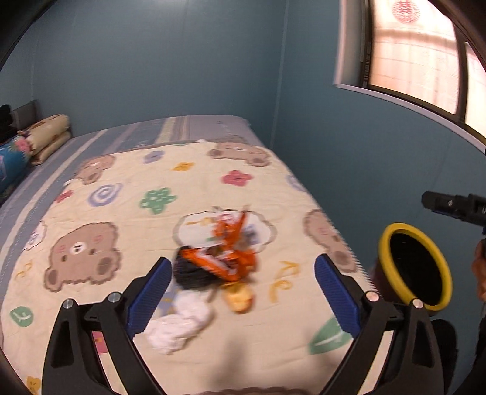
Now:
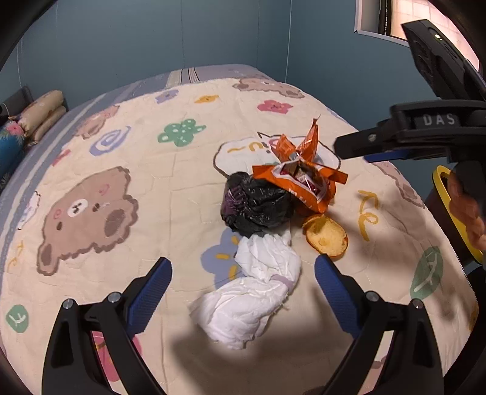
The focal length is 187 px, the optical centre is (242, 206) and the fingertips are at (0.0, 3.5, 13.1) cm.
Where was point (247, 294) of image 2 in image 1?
[174, 323]
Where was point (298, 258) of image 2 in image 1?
[208, 308]
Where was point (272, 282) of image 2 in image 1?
[189, 319]
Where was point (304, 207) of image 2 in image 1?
[218, 277]
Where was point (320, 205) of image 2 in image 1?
[234, 276]
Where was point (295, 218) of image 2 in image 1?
[218, 281]
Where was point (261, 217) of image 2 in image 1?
[189, 280]
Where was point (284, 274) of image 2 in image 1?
[198, 316]
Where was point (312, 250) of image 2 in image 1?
[226, 304]
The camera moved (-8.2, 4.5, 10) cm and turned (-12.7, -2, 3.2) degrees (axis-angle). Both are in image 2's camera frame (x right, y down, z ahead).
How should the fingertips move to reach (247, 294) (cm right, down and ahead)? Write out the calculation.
Match in image 1: (174, 323)
Lens distortion: too large to triangulate
Depth by eye ~ 14.0 cm
Right of the camera ~ 0.4 cm
Down from the camera ~ 7.1 cm
From the fingertips = (right, down, depth) - fingertips = (0.4, 7.1, 14.0) - (0.0, 3.5, 13.1) = (0.4, 3.6, 0.9) cm
If I closed now, would that point be between the fingertips? no
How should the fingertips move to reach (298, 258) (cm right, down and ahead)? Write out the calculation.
Match in image 1: (208, 308)
Lens distortion: too large to triangulate
Depth by eye ~ 15.6 cm
Right of the camera ~ 4.9 cm
Down from the camera ~ 4.6 cm
From the fingertips = (right, down, depth) - fingertips = (4.9, 4.6, 15.6) - (0.0, 3.5, 13.1) = (4.9, 1.1, 2.5) cm
If I closed now, would that point be between the fingertips? no
